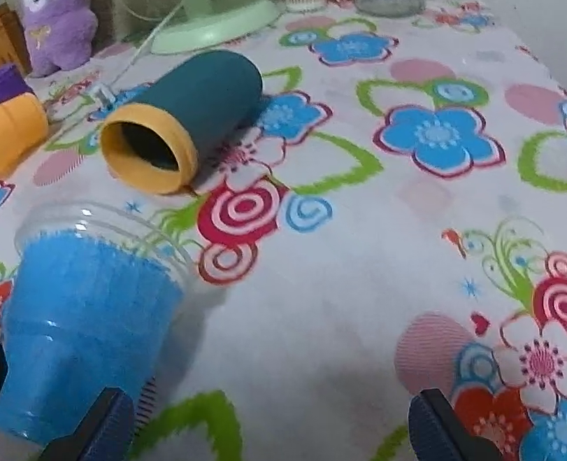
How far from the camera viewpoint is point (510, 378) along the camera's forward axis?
0.14 meters

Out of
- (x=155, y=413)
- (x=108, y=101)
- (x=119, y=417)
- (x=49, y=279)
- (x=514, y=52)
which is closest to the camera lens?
(x=119, y=417)

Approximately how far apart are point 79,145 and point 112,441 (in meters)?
0.31

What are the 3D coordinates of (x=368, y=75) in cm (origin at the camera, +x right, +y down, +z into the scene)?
(6.8, -12.5, 32.6)

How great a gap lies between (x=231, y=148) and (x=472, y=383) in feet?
0.67

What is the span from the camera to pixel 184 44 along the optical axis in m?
0.46

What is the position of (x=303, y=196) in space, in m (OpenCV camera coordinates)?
(0.010, -0.018, 0.229)

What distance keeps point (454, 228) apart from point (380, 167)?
6.0 cm

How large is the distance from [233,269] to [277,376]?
0.200 ft

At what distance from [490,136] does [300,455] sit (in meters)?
0.22

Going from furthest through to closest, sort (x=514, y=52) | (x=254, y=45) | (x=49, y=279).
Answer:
1. (x=254, y=45)
2. (x=514, y=52)
3. (x=49, y=279)

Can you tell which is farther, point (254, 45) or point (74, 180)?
point (254, 45)

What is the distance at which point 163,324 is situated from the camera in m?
0.15

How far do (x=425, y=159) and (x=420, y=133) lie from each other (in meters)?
0.03

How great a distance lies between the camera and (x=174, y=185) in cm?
25.5

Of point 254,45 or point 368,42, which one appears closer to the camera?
point 368,42

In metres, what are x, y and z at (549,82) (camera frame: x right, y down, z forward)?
(0.218, -0.128, 0.292)

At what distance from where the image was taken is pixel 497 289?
0.543 feet

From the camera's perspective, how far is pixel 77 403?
11.5 cm

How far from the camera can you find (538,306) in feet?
0.51

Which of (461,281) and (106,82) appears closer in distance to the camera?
(461,281)

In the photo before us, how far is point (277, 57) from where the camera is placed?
0.39 metres

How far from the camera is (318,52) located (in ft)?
1.25
